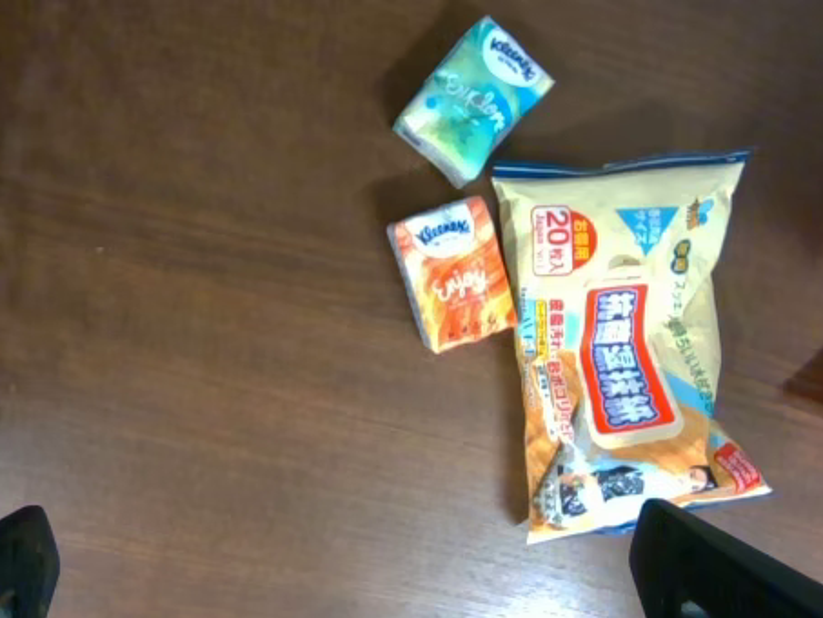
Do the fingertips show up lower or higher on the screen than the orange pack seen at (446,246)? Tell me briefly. In the frame, the fingertips appear lower than the orange pack seen at (446,246).
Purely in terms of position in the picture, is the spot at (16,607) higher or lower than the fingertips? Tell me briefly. The spot at (16,607) is lower in the picture.
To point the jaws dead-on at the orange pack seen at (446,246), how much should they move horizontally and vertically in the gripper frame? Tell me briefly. Go 5.1 centimetres right and 2.6 centimetres down.
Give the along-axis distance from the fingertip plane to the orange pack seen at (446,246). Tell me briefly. Roughly 22.8 centimetres.
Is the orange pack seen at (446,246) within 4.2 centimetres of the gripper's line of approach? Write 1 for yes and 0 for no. 0
